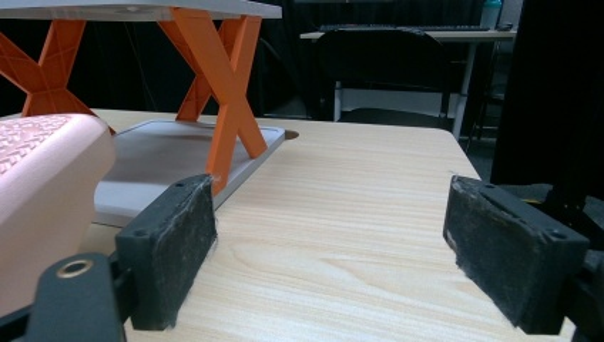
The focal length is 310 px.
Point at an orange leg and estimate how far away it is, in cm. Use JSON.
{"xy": [225, 70], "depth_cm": 26.8}
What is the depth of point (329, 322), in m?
0.17
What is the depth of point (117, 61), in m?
1.58
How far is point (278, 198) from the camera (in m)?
0.30
